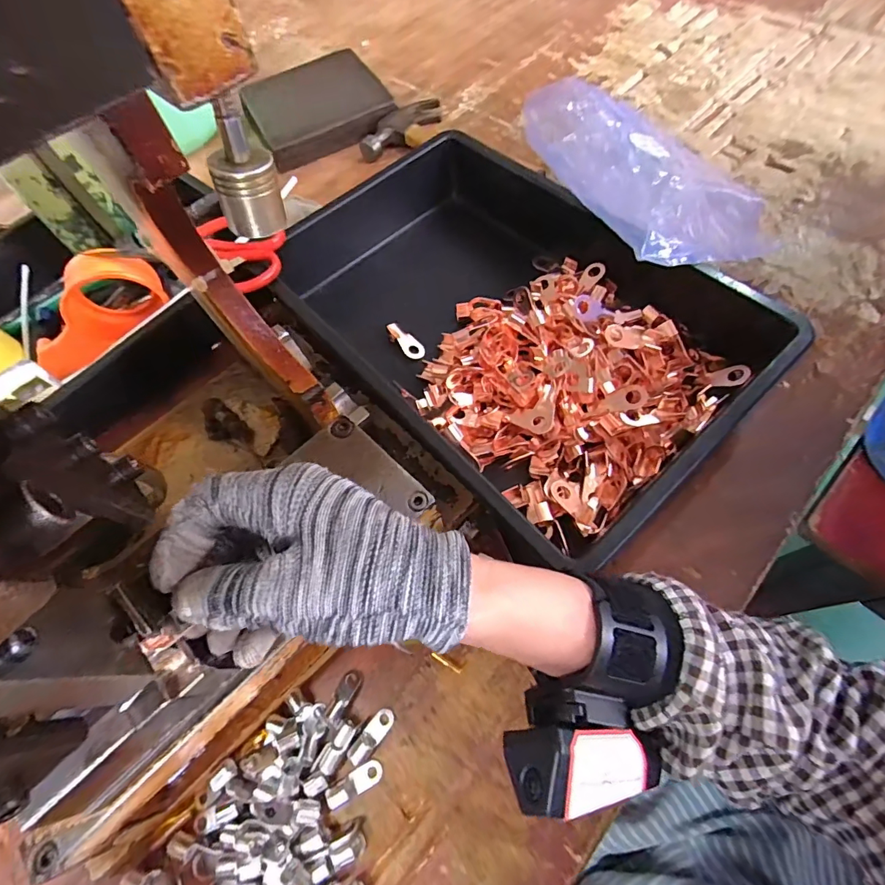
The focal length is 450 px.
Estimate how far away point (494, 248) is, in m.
0.34
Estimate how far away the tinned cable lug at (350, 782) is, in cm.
26.2
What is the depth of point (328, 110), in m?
0.55
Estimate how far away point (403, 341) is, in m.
0.39
